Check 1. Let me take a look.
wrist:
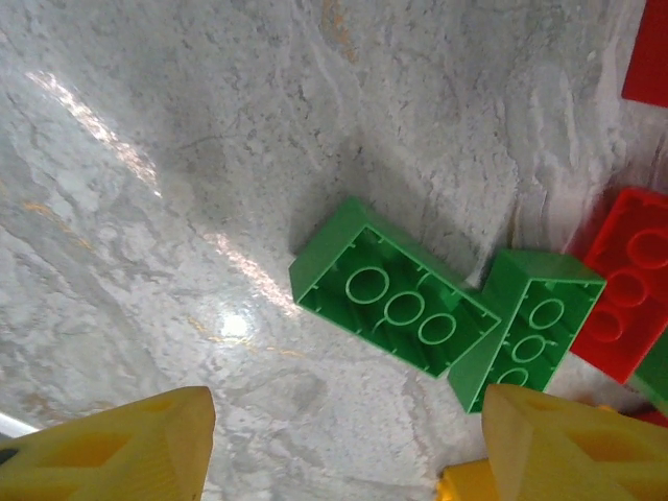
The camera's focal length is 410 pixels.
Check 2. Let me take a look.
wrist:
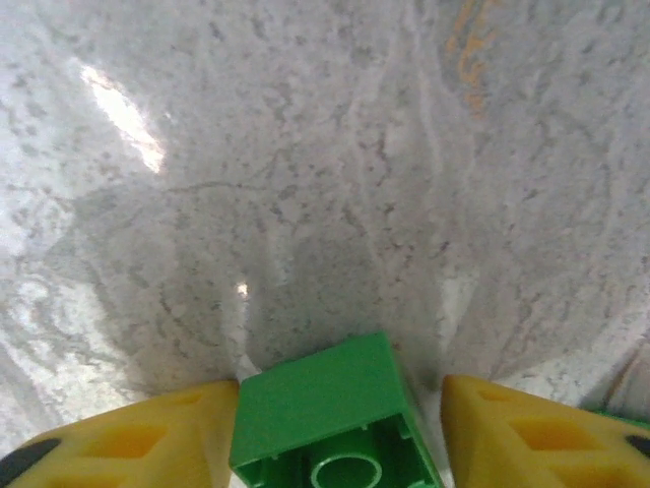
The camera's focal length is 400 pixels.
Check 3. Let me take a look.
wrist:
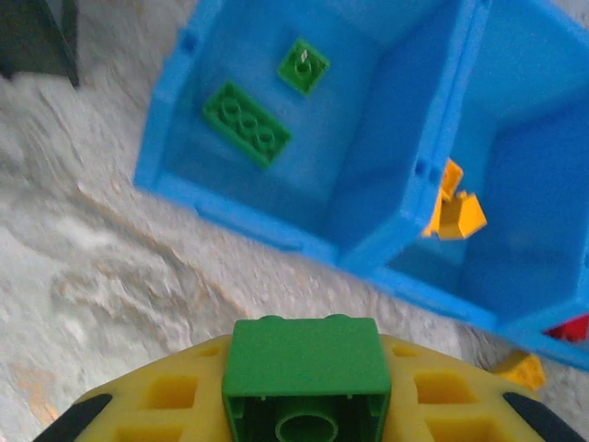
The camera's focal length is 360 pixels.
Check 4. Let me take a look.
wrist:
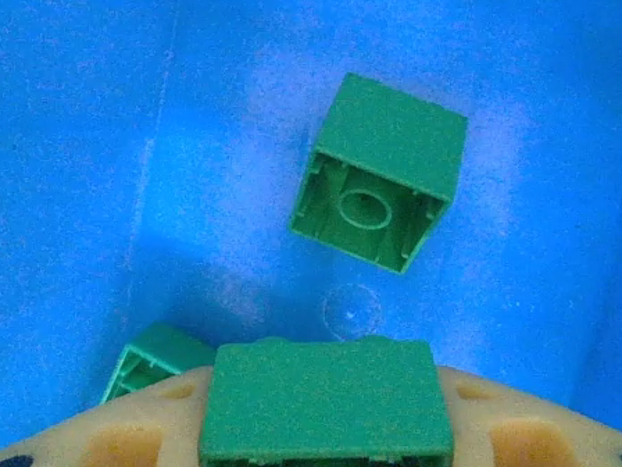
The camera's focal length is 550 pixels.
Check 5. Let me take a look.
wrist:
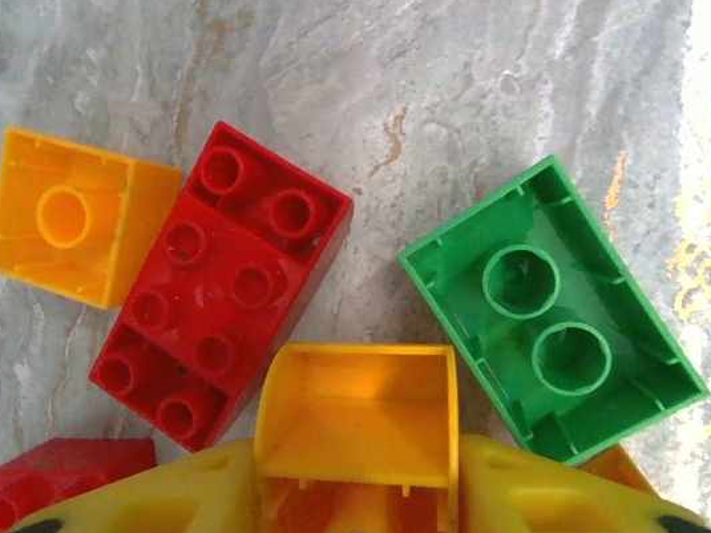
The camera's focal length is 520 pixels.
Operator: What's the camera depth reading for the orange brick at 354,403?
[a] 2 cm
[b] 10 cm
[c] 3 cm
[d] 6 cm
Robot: [b] 10 cm
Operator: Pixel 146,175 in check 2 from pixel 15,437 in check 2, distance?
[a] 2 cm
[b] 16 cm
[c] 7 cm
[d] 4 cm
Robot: [c] 7 cm
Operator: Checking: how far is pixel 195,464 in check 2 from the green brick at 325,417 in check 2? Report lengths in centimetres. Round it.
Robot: 2 cm
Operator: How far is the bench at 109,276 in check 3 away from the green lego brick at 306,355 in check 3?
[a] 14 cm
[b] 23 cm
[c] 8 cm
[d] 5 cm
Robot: [b] 23 cm
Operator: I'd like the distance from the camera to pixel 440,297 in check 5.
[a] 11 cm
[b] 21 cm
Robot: [a] 11 cm
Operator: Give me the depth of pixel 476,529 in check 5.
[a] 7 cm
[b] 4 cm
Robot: [a] 7 cm
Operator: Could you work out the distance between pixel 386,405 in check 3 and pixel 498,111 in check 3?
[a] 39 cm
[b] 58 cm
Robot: [a] 39 cm
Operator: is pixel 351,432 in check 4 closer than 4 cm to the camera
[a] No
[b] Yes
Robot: [a] No
